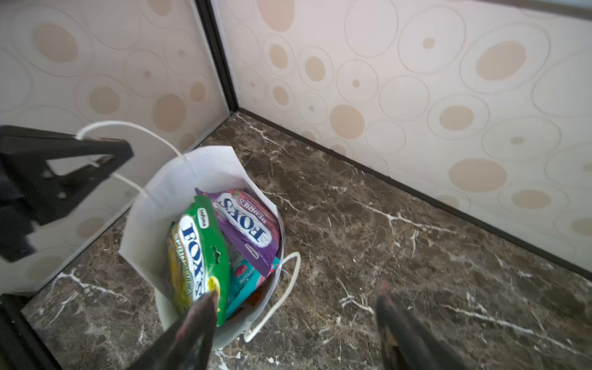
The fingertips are 39.2 centimeters off the table.
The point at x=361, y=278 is 0.0 centimeters above the table.
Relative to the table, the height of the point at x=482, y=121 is 21.9 centimeters.
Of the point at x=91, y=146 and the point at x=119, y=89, the point at x=119, y=89 is lower.
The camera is 50.0 centimeters above the table.
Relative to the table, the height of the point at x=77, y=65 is 28.1 centimeters.
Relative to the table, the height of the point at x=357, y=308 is 0.0 centimeters.
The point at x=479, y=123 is 21.2 centimeters above the table.
